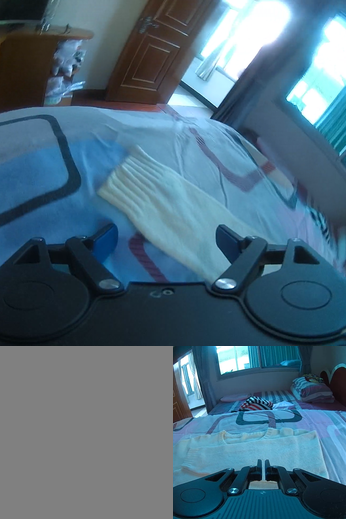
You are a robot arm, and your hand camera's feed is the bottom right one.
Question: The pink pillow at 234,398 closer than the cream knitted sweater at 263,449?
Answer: nope

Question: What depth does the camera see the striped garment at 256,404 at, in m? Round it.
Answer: 0.84 metres

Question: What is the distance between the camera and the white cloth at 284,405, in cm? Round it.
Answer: 103 centimetres

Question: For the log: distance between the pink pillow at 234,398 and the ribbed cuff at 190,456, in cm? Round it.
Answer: 149 centimetres

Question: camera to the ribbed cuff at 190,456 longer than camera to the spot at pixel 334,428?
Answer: nope

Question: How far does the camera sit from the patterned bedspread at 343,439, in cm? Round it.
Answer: 23 centimetres

